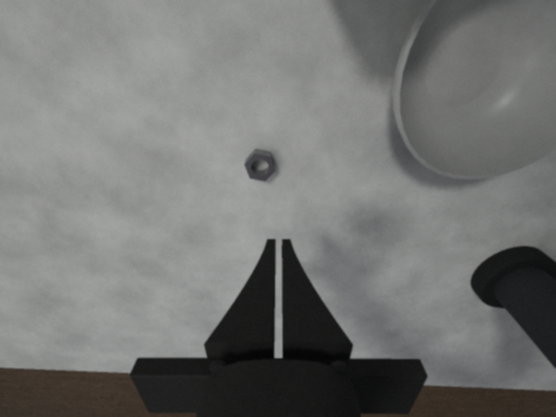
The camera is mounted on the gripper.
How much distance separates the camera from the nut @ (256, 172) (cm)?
The camera is 26.1 cm from the nut @ (256, 172).
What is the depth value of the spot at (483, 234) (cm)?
Maybe 31.4 cm.
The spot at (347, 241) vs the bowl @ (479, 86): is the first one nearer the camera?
no
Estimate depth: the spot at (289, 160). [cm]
It's 26.3 cm away.
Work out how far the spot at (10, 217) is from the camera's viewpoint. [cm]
The camera is 29.1 cm from the spot at (10, 217).
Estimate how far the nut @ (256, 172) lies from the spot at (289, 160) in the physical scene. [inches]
Close to 1.3 in.
